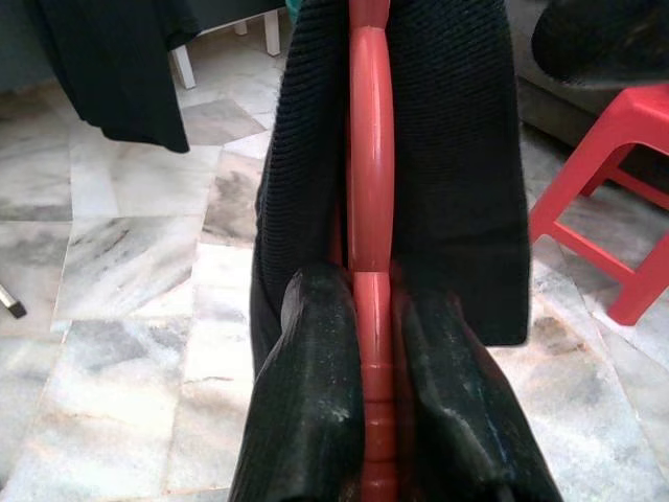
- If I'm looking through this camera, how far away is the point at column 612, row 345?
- 93.7 cm
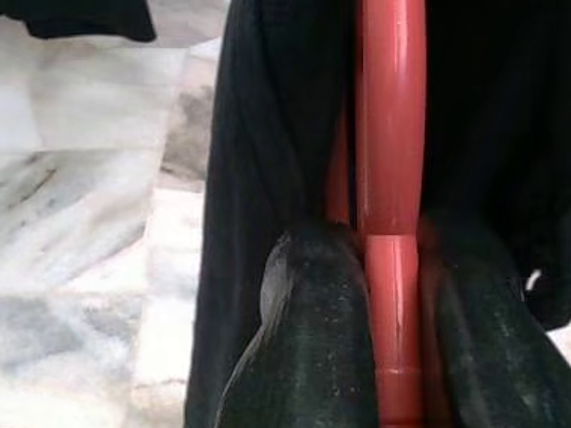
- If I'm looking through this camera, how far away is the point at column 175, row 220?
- 101.5 cm
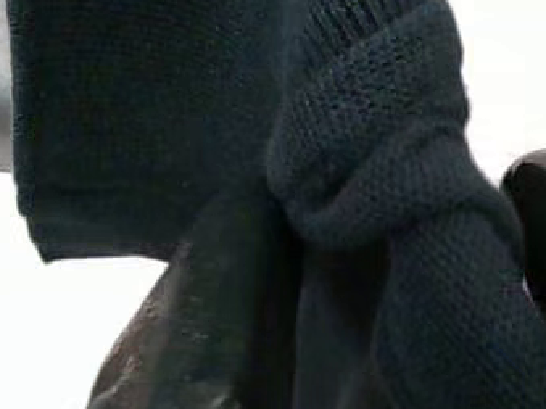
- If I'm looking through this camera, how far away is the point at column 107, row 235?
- 12.4 cm
